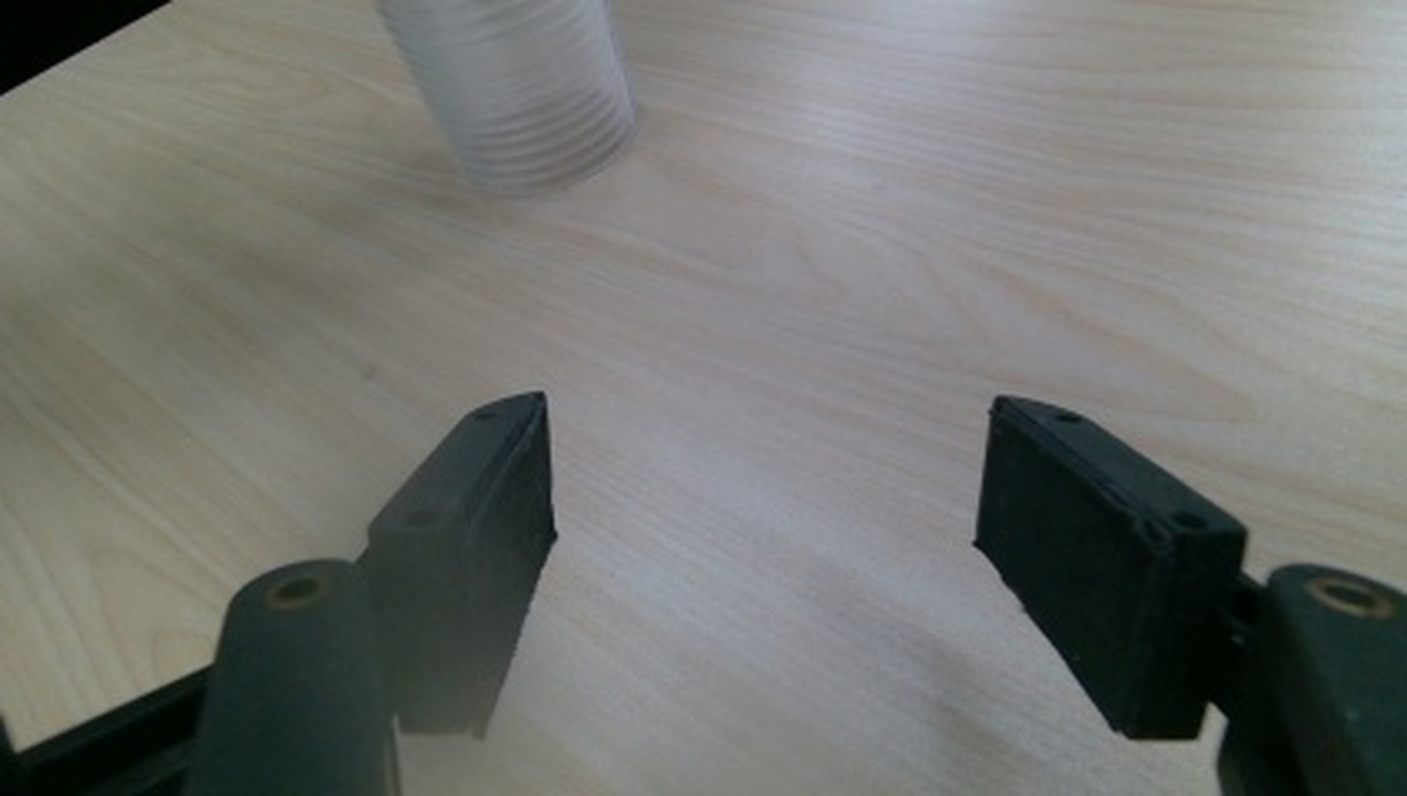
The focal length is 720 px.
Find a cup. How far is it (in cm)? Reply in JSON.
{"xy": [509, 58], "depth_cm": 21.3}
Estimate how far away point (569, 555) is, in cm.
16.2
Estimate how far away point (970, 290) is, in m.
0.19
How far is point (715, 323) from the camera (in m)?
0.20
